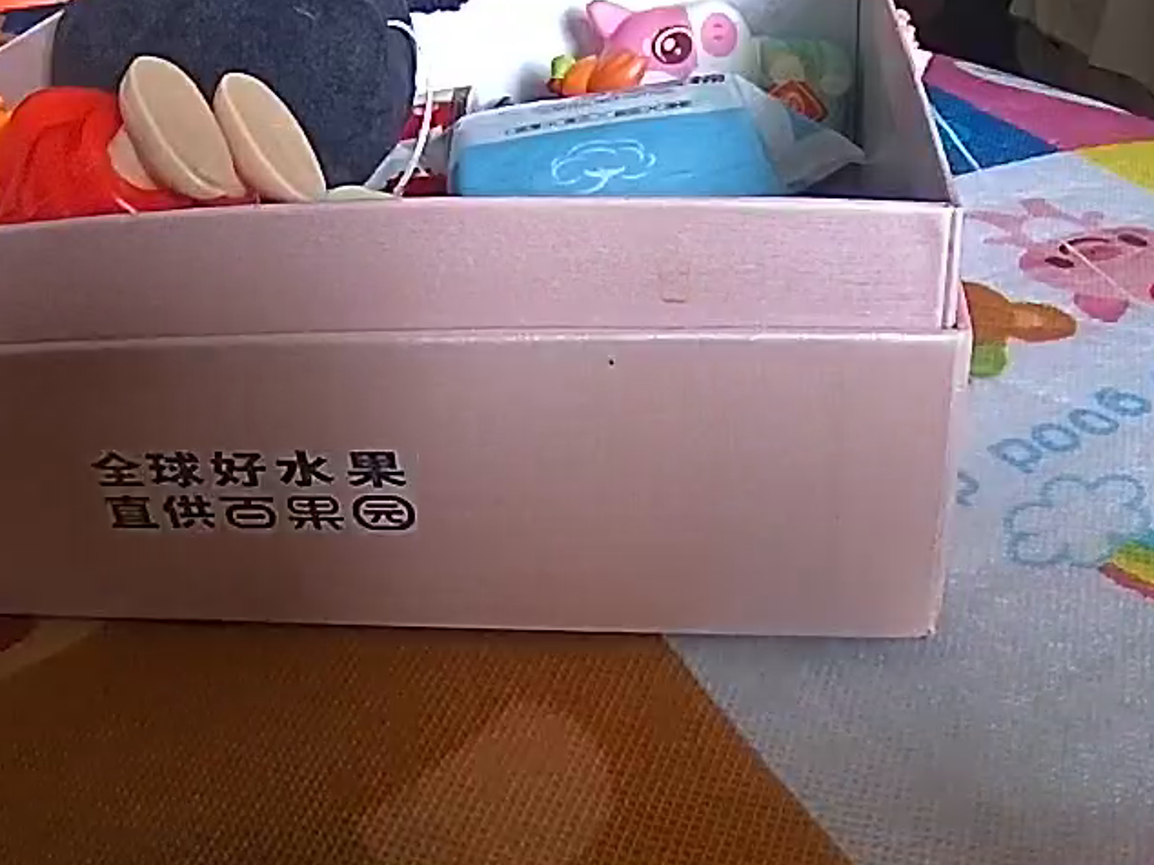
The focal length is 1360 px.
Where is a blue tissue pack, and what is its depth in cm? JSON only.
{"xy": [639, 157], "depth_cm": 22.9}
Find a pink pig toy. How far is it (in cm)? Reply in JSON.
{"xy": [667, 39], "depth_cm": 30.0}
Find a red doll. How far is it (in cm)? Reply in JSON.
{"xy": [75, 157], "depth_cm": 17.1}
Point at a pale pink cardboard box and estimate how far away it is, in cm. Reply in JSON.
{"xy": [348, 503], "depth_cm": 18.4}
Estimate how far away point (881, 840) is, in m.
0.17
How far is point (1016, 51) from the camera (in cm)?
174.6
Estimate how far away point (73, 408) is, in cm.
17.5
